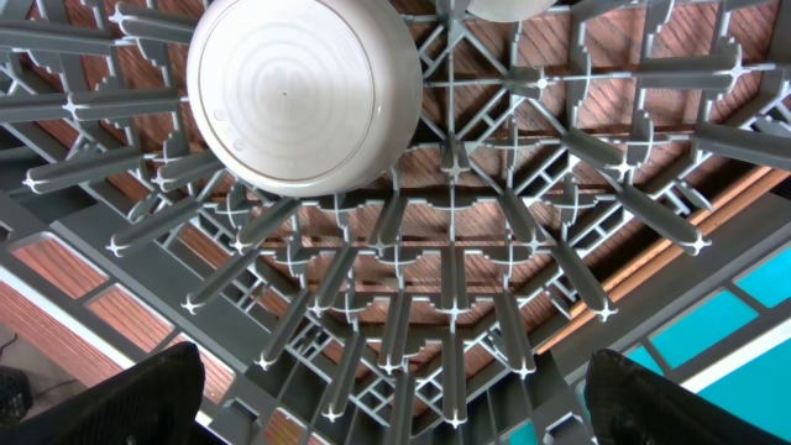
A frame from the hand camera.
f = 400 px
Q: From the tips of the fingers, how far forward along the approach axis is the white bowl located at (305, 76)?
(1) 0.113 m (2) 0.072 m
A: 1
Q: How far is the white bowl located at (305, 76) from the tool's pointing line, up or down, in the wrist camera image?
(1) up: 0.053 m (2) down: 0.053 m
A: 1
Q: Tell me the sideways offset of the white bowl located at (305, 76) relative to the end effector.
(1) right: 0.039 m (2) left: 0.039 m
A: 2
